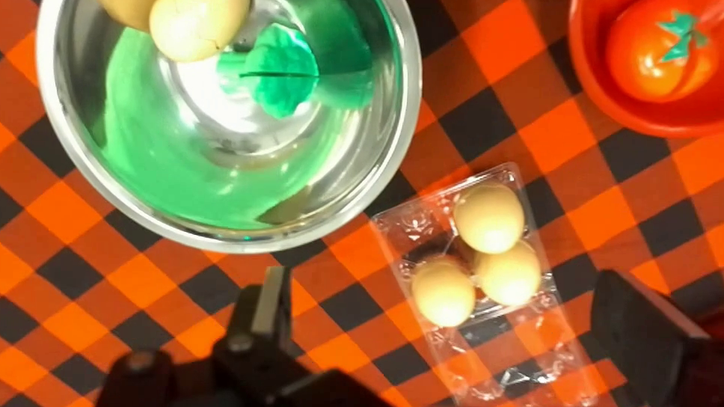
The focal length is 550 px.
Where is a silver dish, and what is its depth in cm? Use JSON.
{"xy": [215, 239], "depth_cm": 33.7}
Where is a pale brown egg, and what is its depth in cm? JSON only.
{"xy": [202, 10], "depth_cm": 30.2}
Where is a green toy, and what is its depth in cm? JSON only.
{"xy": [281, 71], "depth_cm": 31.4}
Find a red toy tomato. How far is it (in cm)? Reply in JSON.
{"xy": [654, 49], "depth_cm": 30.4}
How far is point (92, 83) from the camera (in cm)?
31.3
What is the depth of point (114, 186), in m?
0.320
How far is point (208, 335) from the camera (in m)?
0.477
